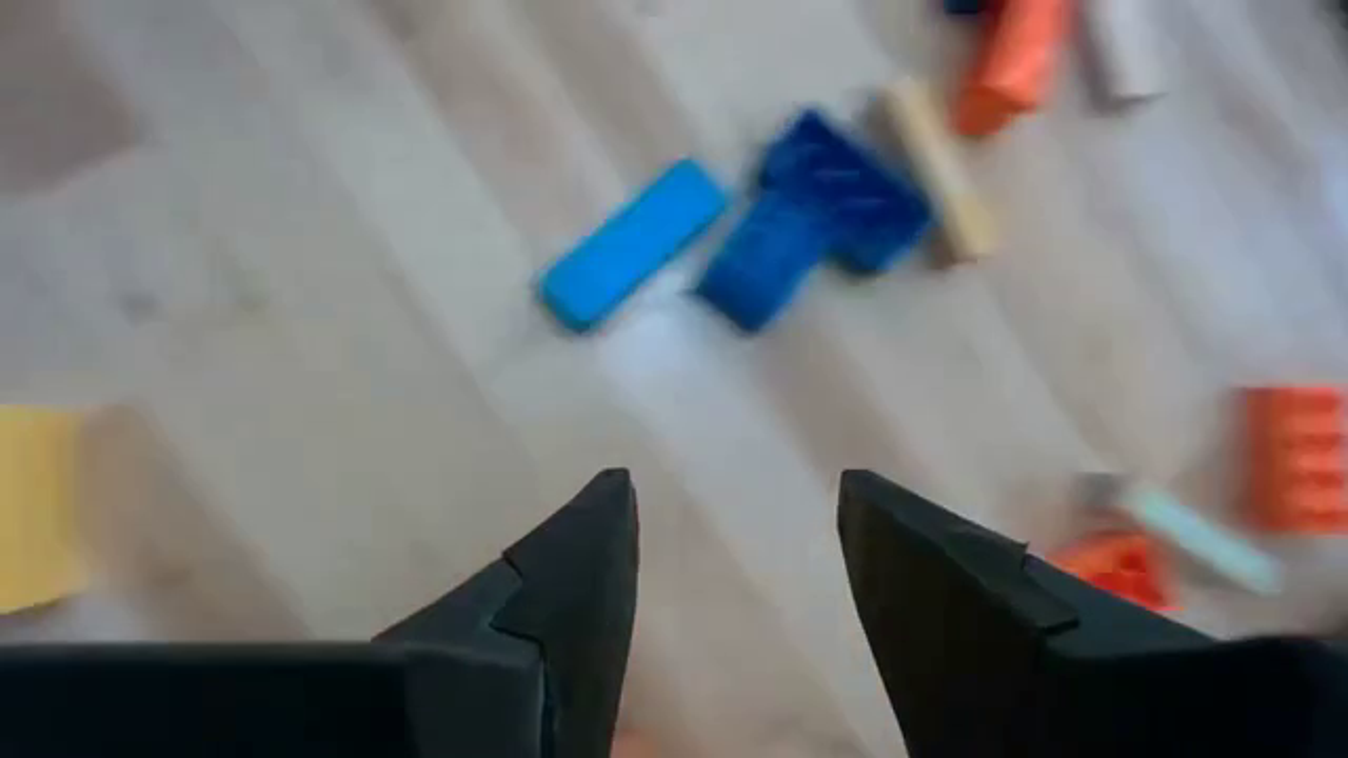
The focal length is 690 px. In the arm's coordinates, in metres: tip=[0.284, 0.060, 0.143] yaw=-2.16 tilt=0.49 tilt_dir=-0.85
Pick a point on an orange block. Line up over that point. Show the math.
Orange block: at (1294, 413)
Going straight down, the gripper lands at: (656, 473)
Error right in the picture: about 0.275 m
Error up in the picture: about 0.025 m
Picture right, in the arm's axes = (cos(yaw), sin(yaw)) = (cos(-2.16), sin(-2.16)) = (-0.556, -0.831)
Picture up, in the arm's axes = (-sin(yaw), cos(yaw)) = (0.831, -0.556)
Move = error right * picture right + error up * picture up = 0.275 * (-0.556, -0.831) + 0.025 * (0.831, -0.556) = (-0.132, -0.242) m
Goal = tip + move = (0.284, 0.060) + (-0.132, -0.242) = (0.152, -0.182) m
Distance to move = sqrt((-0.132)^2 + (-0.242)^2) = 0.276 m
Lined up to begin with (within 0.02 m)? 0.276 >= 0.02, so no
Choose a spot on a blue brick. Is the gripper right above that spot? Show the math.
Blue brick: at (605, 266)
Going straight down, the gripper lands at: (656, 473)
Error right in the picture: about -0.021 m
Error up in the picture: about 0.075 m
Picture right, in the arm's axes = (cos(yaw), sin(yaw)) = (cos(-2.16), sin(-2.16)) = (-0.556, -0.831)
Picture up, in the arm's axes = (-sin(yaw), cos(yaw)) = (0.831, -0.556)
Move = error right * picture right + error up * picture up = -0.021 * (-0.556, -0.831) + 0.075 * (0.831, -0.556) = (0.074, -0.024) m
Goal = tip + move = (0.284, 0.060) + (0.074, -0.024) = (0.358, 0.036) m
Distance to move = sqrt(0.074^2 + (-0.024)^2) = 0.078 m
Lined up (within 0.02 m)? 0.078 >= 0.02, so no
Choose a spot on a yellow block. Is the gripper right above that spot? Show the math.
Yellow block: at (38, 430)
Going straight down, the gripper lands at: (656, 473)
Error right in the picture: about -0.203 m
Error up in the picture: about 0.014 m
Picture right, in the arm's axes = (cos(yaw), sin(yaw)) = (cos(-2.16), sin(-2.16)) = (-0.556, -0.831)
Picture up, in the arm's axes = (-sin(yaw), cos(yaw)) = (0.831, -0.556)
Move = error right * picture right + error up * picture up = -0.203 * (-0.556, -0.831) + 0.014 * (0.831, -0.556) = (0.125, 0.161) m
Goal = tip + move = (0.284, 0.060) + (0.125, 0.161) = (0.409, 0.221) m
Distance to move = sqrt(0.125^2 + 0.161^2) = 0.204 m
Lined up (within 0.02 m)? 0.204 >= 0.02, so no
